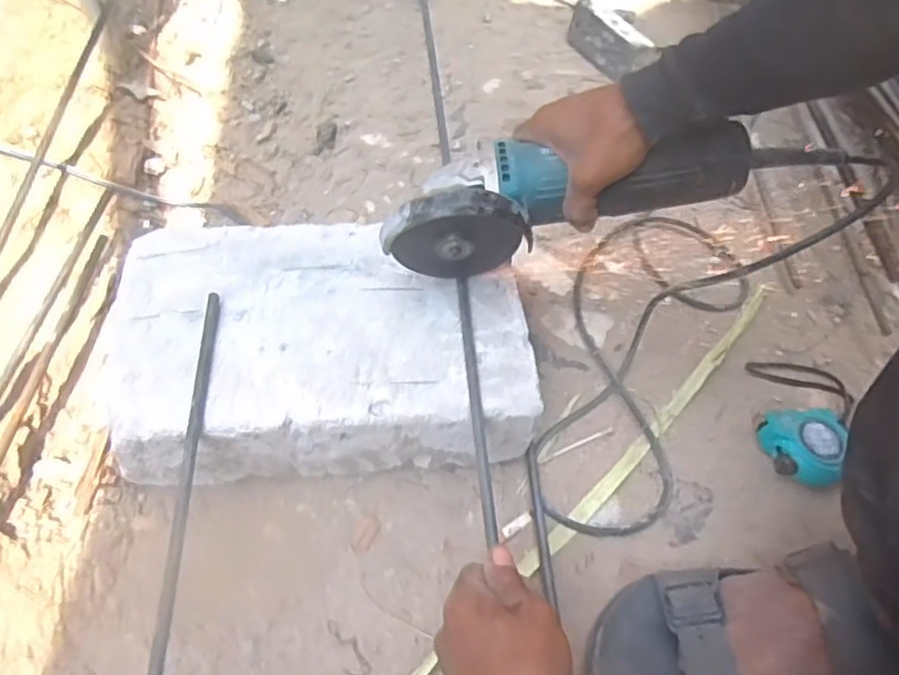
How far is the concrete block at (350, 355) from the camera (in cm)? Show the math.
Edge pixels: (104, 377), (532, 347)
Real size ≈ 36.6 cm
Size in pixels = √((532 − 104)² + (377 − 347)²) = 429 px
Focal length ≈ 660 px
Depth = focal length × real size / size in pixels = 660 × 36.6 / 429 = 56.3 cm
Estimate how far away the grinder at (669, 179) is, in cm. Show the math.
Edge pixels: (416, 273), (825, 150)
Real size ≈ 32.6 cm
Size in pixels = √((825 − 416)² + (273 − 150)²) = 427 px
Depth = focal length × real size / size in pixels = 660 × 32.6 / 427 = 50.4 cm
